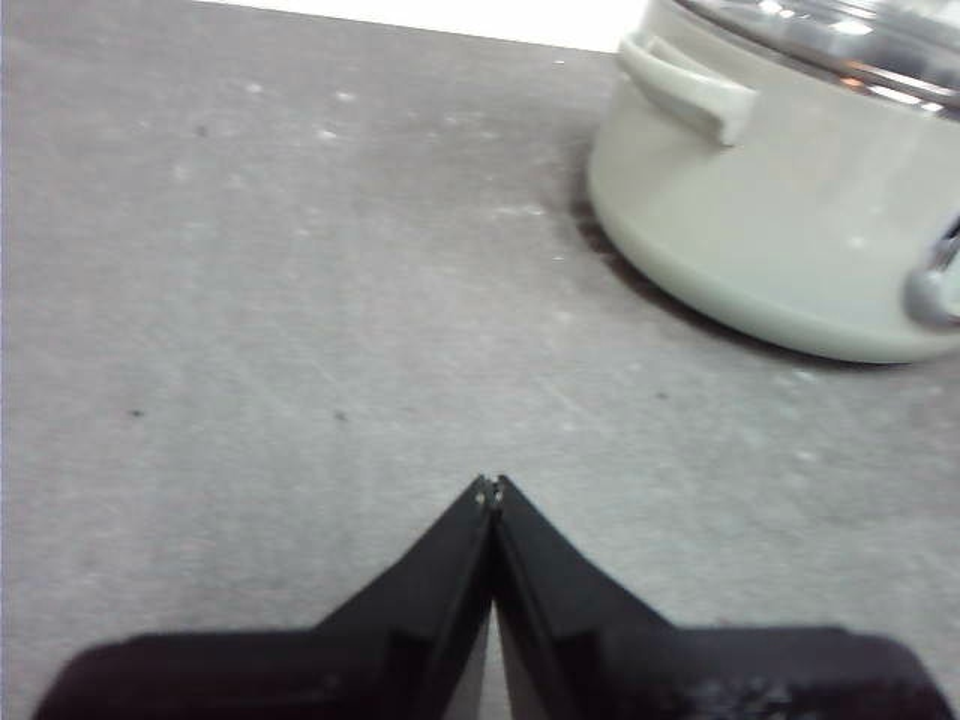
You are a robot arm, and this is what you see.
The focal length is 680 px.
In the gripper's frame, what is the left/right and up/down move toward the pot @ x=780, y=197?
12.4 cm to the right, 3.5 cm up.
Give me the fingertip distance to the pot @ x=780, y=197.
Approximately 22.6 cm.
